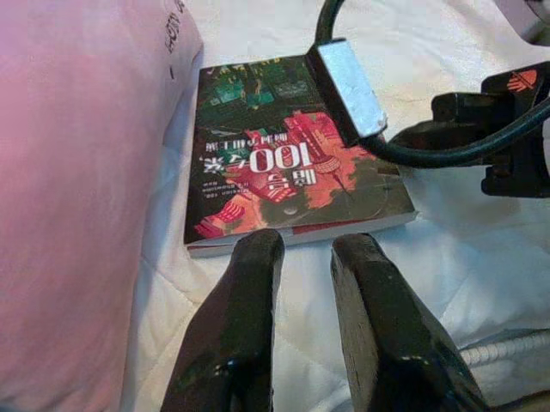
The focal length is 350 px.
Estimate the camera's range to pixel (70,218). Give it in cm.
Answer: 16.8 centimeters
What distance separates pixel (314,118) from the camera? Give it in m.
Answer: 0.270 meters
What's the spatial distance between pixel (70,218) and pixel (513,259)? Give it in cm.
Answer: 25.9 centimeters
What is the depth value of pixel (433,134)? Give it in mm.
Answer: 203 millimeters
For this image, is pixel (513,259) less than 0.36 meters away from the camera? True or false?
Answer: true
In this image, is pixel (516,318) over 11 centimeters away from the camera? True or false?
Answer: true
